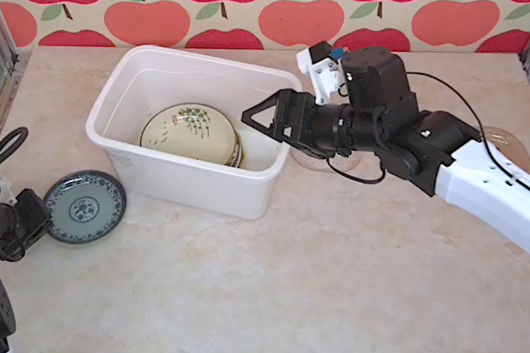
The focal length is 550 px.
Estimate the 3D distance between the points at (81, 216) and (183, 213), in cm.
18.1
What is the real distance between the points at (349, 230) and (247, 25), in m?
0.503
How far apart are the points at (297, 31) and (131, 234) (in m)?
0.573
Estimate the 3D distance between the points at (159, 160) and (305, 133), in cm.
27.5
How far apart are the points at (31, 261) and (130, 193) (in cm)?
19.9
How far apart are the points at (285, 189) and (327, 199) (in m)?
0.080
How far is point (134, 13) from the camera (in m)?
1.189
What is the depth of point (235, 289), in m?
0.902
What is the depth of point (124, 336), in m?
0.854
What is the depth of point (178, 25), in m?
1.214
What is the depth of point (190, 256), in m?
0.936
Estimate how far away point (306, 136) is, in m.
0.680
